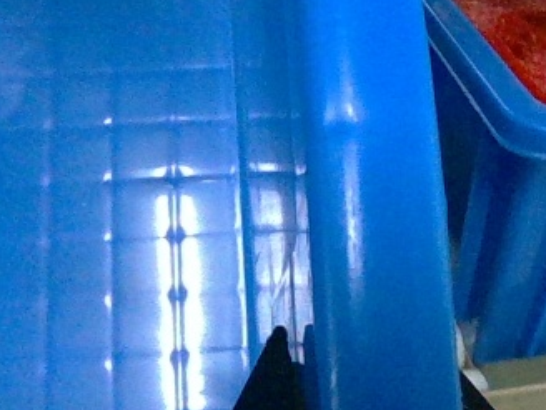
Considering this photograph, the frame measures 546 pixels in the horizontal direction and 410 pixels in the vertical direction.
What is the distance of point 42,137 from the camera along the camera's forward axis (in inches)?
9.38

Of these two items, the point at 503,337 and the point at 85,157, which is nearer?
the point at 85,157

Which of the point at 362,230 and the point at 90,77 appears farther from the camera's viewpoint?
the point at 90,77

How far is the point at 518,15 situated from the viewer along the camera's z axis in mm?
516

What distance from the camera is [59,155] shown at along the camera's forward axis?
237 millimetres

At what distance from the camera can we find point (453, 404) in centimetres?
7.0

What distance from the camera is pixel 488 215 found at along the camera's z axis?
1.070ft

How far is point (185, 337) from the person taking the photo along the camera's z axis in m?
0.225

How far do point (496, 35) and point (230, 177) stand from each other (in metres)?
0.341

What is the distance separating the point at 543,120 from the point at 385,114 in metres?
0.206

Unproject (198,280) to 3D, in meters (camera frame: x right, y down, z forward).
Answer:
(-0.025, 0.026, 0.231)

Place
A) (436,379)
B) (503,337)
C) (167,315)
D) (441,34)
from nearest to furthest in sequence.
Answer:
(436,379), (167,315), (441,34), (503,337)

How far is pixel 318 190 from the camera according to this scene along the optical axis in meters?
0.075

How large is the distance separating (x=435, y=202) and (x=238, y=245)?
0.163 m

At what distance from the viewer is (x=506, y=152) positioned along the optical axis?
0.975ft

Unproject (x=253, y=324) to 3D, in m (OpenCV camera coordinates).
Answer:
(-0.006, 0.040, 0.227)

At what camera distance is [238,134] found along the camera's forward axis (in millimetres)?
244

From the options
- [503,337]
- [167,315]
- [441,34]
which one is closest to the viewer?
[167,315]

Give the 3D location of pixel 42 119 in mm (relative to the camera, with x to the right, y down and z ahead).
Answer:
(-82, -30, 240)

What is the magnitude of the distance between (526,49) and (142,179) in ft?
1.204

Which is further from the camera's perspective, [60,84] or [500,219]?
[500,219]

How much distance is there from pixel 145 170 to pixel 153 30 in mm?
55
